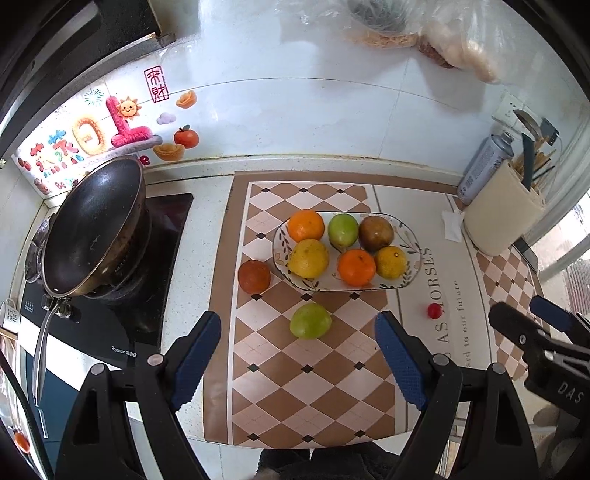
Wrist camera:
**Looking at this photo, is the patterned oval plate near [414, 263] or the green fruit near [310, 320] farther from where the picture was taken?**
the patterned oval plate

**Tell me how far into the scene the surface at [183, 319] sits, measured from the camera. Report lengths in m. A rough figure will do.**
around 0.35 metres

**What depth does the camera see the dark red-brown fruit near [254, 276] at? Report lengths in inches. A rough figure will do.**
around 13 inches

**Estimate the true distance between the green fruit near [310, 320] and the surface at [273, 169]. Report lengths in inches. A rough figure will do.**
around 14 inches

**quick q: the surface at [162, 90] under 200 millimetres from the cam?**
no

